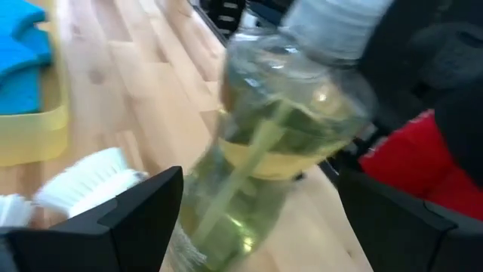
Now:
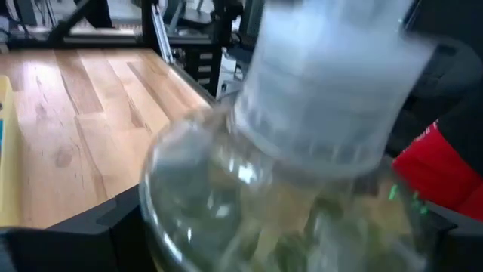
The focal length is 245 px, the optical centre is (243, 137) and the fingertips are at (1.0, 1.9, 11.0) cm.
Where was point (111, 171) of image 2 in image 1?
[139, 94]
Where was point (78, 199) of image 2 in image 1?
[112, 111]
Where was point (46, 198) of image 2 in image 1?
[86, 105]
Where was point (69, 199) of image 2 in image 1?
[105, 109]
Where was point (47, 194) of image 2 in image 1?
[87, 102]
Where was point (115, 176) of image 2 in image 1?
[142, 99]
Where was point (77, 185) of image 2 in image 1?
[110, 100]
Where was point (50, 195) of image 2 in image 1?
[89, 103]
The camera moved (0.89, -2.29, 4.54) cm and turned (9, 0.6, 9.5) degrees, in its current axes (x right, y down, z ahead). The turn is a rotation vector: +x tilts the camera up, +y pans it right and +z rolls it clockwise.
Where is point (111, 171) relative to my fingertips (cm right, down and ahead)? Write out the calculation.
Match in image 1: (139, 94)
Lens distortion: small
Corrected for the turn = (139, 94) rotated by (-9, -0.6, -9.5) degrees = (134, 150)
Disparity in x = 134 − 111 = 23 px
Pixels from centre = 134 − 243 = -109 px
Depth = (focal length × move right − pixels from centre × move ahead) / disparity = (245 × 0.89 − (-109) × 4.54) / 23 = (218.05 − (-494.86)) / 23 = 712.91 / 23 = 31.0 cm
Right of the camera = (x − centre x) × depth / focal length = (111 − 243) × 31.0 / 245 = -16.7 cm
Down from the camera = (y − centre y) × depth / focal length = (171 − 137) × 31.0 / 245 = 4.3 cm
From the fingertips = (right, down, depth) − fingertips = (-16.7, 4.3, 31.0) − (1.0, 1.9, 11.0) = (-17.7, 2.4, 20.0) cm
Would the fingertips close on that exact spot? no
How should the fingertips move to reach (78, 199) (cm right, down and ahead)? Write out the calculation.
Match in image 1: (112, 111)
Lens distortion: small
Corrected for the turn = (112, 111) rotated by (-9, -0.6, -9.5) degrees = (109, 172)
Disparity in x = 109 − 78 = 31 px
Pixels from centre = 109 − 243 = -134 px
Depth = (focal length × move right − pixels from centre × move ahead) / disparity = (245 × 0.89 − (-134) × 4.54) / 31 = (218.05 − (-608.36)) / 31 = 826.41 / 31 = 26.7 cm
Right of the camera ≈ -18.2 cm
Down from the camera ≈ 6.7 cm
From the fingertips = (right, down, depth) − fingertips = (-18.2, 6.7, 26.7) − (1.0, 1.9, 11.0) = (-19.2, 4.8, 15.7) cm
Would the fingertips close on that exact spot? no
